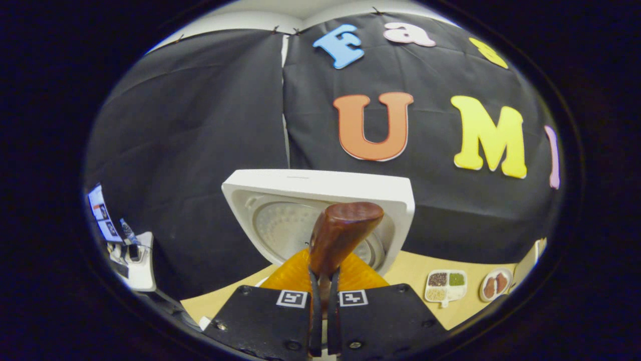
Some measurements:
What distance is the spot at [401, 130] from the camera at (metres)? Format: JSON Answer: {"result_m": 0.507}
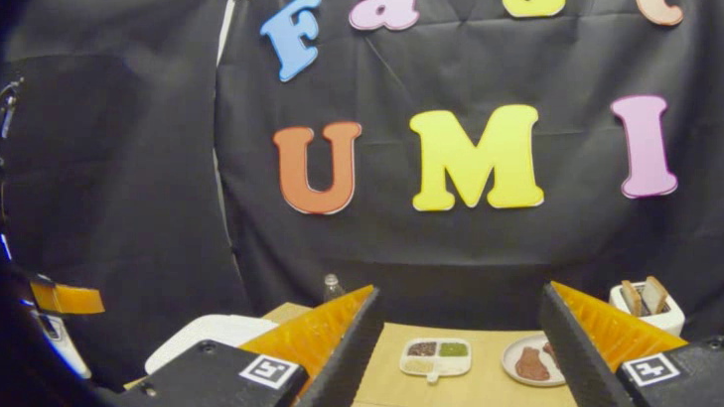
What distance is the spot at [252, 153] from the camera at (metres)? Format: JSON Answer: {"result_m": 1.089}
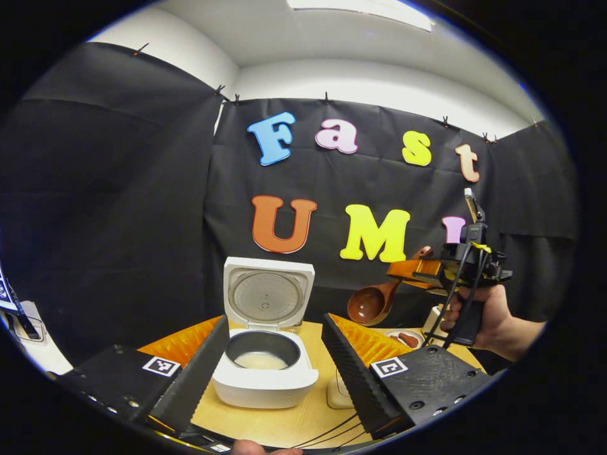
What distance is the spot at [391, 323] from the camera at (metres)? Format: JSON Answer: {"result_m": 0.856}
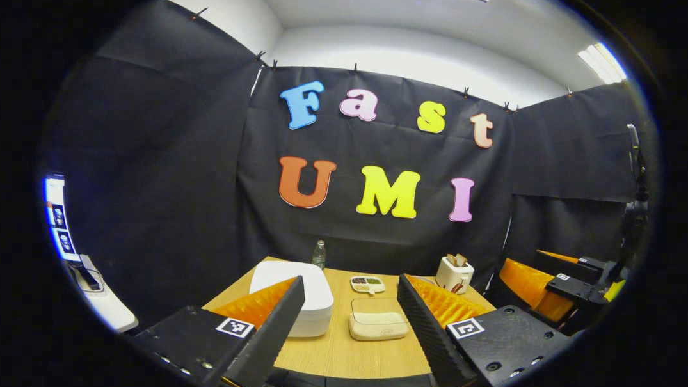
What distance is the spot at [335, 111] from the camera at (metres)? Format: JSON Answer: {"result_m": 1.063}
